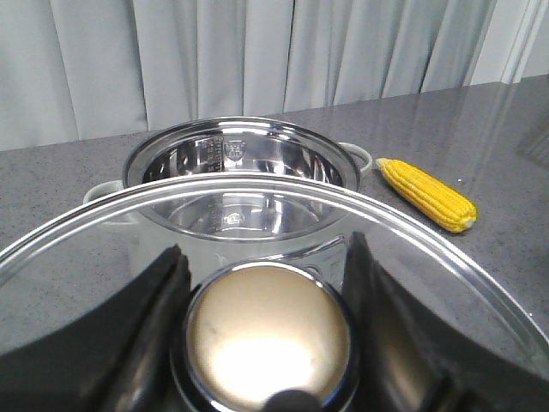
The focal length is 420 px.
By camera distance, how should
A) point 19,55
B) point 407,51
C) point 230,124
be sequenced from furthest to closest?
point 407,51 → point 19,55 → point 230,124

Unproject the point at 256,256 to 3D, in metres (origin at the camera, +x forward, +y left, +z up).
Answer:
(0.212, 0.010, -0.035)

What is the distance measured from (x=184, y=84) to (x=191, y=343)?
72.2 cm

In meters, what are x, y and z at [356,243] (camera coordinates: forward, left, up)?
(0.122, -0.023, -0.016)

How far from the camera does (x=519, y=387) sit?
0.211 ft

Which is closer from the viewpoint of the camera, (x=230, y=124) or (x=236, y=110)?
(x=230, y=124)

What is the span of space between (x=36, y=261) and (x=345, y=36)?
2.682 ft

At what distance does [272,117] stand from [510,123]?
1.707ft

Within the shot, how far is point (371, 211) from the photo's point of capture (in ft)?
0.63

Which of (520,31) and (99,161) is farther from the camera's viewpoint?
(520,31)

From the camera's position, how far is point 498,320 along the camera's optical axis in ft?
0.52

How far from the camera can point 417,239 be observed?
0.18 meters

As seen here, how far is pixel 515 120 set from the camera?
0.93 m

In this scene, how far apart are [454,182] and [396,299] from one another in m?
0.66

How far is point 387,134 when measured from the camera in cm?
83.5

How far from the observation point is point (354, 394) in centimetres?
9.4

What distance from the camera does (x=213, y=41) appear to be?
74.4 centimetres

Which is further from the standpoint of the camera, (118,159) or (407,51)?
(407,51)

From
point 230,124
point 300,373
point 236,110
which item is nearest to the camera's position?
point 300,373

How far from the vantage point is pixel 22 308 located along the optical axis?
0.42 metres

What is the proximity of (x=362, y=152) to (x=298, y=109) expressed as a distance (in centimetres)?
44.0

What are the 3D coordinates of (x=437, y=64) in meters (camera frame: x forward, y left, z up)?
(1.033, -0.397, 0.298)
